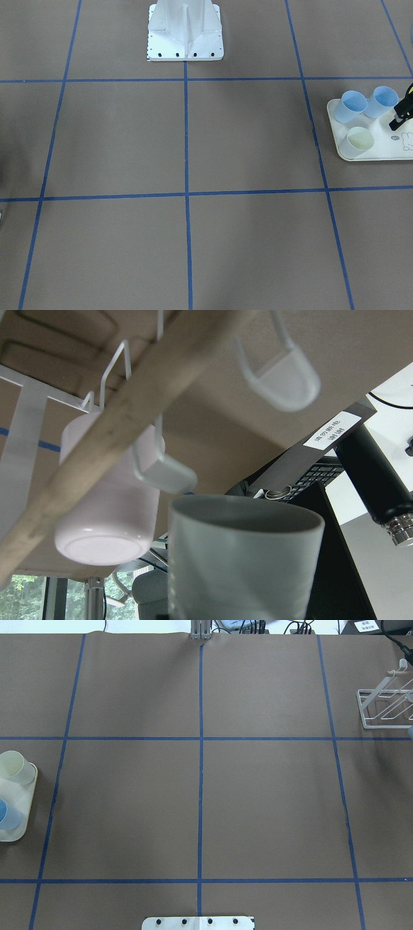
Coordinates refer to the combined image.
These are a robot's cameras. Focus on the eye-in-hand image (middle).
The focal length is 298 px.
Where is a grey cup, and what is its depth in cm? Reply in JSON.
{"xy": [245, 561], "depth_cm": 11.5}
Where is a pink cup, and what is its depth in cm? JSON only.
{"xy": [106, 516], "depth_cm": 16.2}
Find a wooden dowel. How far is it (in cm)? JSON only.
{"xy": [129, 439], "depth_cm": 9.2}
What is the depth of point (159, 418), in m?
0.15
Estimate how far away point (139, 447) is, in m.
0.15
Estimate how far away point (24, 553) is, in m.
0.14
